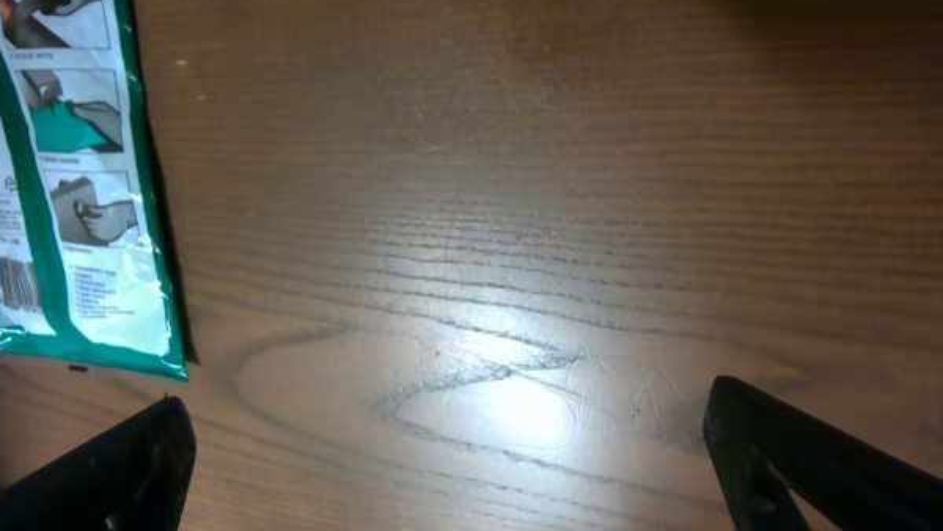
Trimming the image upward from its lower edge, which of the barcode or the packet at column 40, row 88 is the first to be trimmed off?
the barcode

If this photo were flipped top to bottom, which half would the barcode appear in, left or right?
left

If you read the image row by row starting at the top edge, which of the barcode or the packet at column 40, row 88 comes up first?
the packet

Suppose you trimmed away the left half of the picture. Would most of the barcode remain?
no

